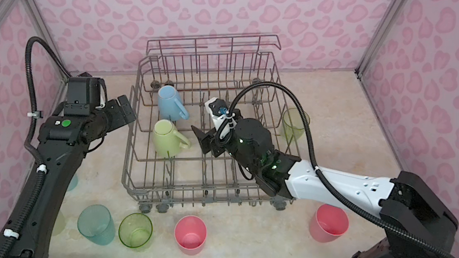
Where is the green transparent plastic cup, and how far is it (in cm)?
(135, 229), 84.6 cm
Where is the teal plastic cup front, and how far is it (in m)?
(95, 223), 0.757 m
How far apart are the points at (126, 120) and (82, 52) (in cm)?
57.8
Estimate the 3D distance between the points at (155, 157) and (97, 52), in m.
0.493
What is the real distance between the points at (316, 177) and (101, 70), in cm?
96.0
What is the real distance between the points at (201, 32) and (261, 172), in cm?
63.7
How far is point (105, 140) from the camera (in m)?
0.689
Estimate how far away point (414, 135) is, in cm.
99.0
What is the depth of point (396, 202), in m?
0.452
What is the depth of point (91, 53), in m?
1.197
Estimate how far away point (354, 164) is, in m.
0.978
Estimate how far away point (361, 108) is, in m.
1.120
